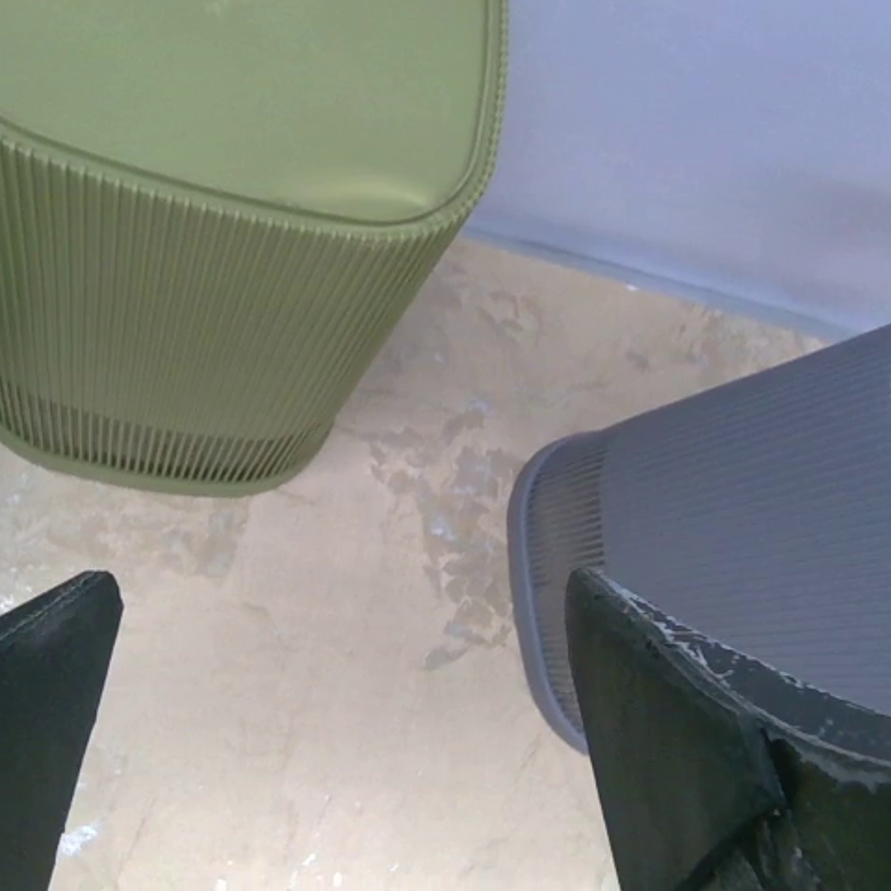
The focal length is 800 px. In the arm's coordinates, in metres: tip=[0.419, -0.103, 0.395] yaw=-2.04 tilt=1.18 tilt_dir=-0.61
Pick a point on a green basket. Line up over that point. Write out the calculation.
Green basket: pixel (212, 162)
Going straight down, the gripper lands at: (163, 674)
Offset right in the image ≈ -0.025 m, after correcting for the viewing angle (in raw pixels, the point is right of the landing spot)
Offset up in the image ≈ 0.142 m
Image right, in the arm's axes = (cos(yaw), sin(yaw)) = (cos(-2.04), sin(-2.04)) = (-0.452, -0.892)
Image up, in the arm's axes = (-sin(yaw), cos(yaw)) = (0.892, -0.452)
Move = offset right × image right + offset up × image up = -0.025 × (-0.452, -0.892) + 0.142 × (0.892, -0.452) = (0.138, -0.042) m
Goal = tip + move = (0.419, -0.103) + (0.138, -0.042) = (0.557, -0.145) m
Length of the move = √(0.138² + (-0.042)²) = 0.144 m
Lined up before moving (within 0.02 m)? 0.144 ≥ 0.02, so no
